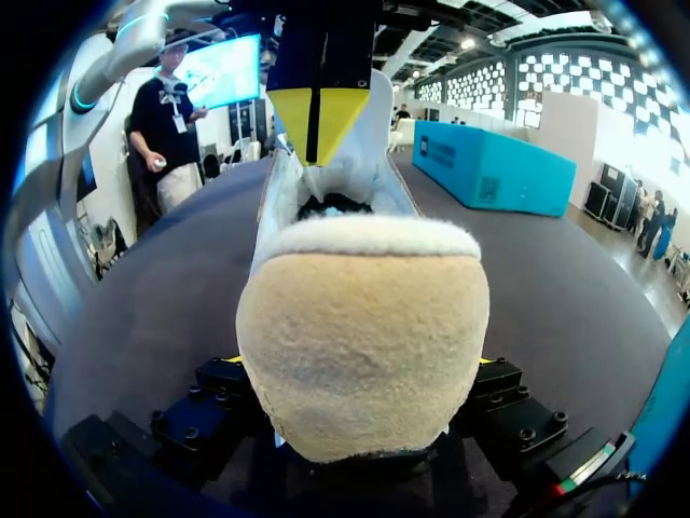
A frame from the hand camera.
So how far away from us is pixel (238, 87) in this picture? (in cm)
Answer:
about 121.3cm
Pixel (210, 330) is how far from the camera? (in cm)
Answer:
about 15.2cm
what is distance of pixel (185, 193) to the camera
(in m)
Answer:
about 0.815m
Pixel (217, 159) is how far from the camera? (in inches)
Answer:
about 106.1in
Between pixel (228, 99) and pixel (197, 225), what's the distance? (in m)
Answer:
about 1.773m
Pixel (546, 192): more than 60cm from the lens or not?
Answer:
no
